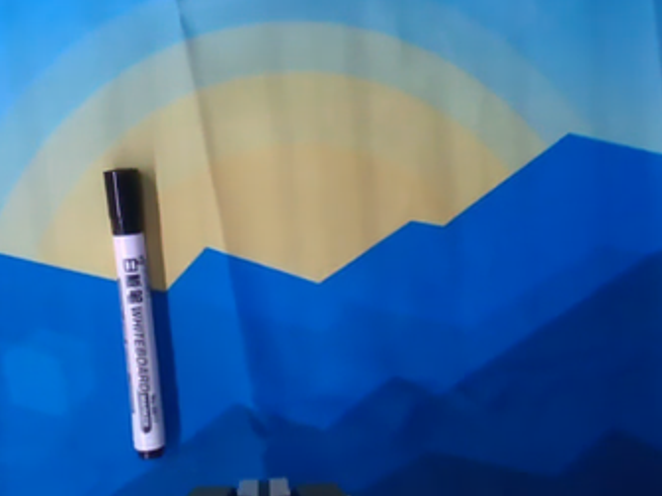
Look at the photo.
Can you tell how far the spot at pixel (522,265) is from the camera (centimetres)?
Roughly 46.3 centimetres.

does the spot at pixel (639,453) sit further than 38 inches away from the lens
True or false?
False

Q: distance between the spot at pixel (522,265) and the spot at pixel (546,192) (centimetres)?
Estimated: 3.9 centimetres.

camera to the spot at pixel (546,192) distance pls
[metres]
Depth: 0.459 metres.

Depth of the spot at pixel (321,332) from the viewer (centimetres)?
Around 45.1 centimetres.

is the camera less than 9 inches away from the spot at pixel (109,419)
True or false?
False

